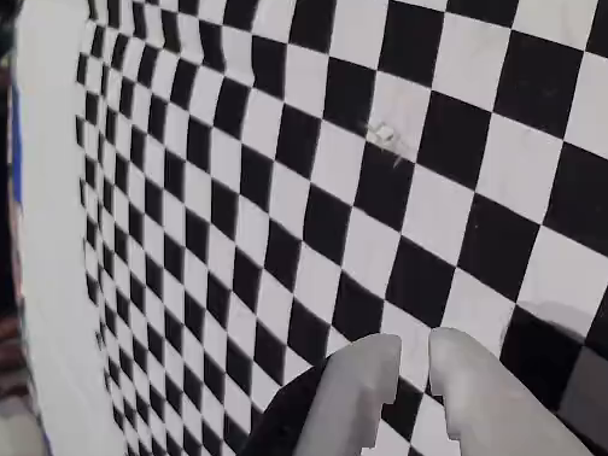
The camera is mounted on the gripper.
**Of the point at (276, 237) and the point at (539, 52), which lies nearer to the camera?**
the point at (539, 52)

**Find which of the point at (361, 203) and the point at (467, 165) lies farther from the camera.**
the point at (361, 203)

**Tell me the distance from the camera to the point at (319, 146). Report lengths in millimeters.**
201mm

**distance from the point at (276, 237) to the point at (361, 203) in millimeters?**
47mm

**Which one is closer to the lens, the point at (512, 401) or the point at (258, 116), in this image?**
the point at (512, 401)

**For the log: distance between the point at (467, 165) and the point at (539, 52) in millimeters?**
35mm

